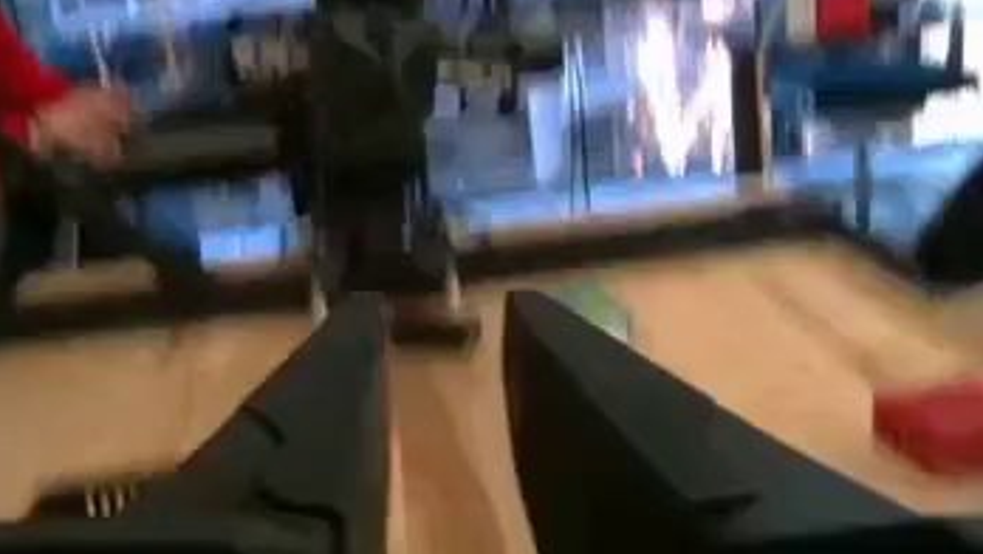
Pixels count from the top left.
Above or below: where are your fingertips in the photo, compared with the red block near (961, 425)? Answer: Above
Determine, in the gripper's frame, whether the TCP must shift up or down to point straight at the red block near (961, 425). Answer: down
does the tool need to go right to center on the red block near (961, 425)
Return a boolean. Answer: True
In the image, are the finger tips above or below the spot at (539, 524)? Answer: Above
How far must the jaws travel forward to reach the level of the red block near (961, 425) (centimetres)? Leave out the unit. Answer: 25.2
